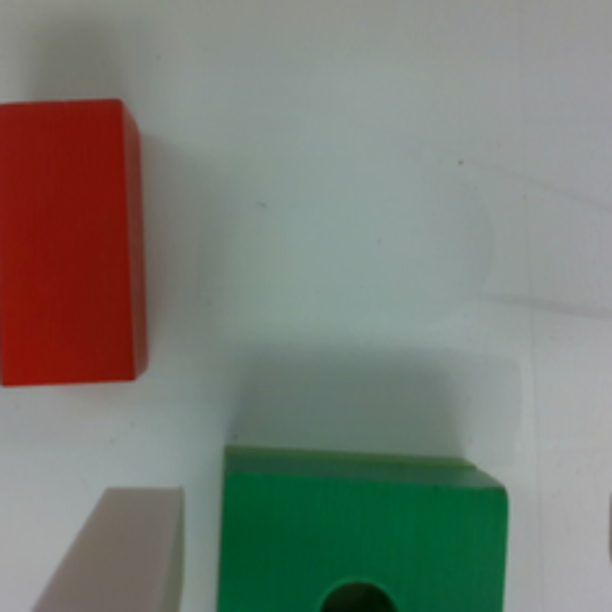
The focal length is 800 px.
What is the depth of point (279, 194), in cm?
19.5
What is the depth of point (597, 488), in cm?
19.7
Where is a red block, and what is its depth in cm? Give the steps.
Pixel: (66, 157)
Edge pixels: (63, 101), (75, 382)
Apparent size = √((75 - 63)² + (382 - 101)²) = 281 px
Actual size ≈ 5.9 cm
Distance from the camera = focal length · actual size / apparent size = 800 · 5.9 / 281 = 16.8 cm
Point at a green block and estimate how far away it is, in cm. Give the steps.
Pixel: (407, 532)
Edge pixels: (222, 529), (506, 529)
Apparent size = 506 - 222 = 284 px
Actual size ≈ 5.9 cm
Distance from the camera = focal length · actual size / apparent size = 800 · 5.9 / 284 = 16.6 cm
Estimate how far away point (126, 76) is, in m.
0.194
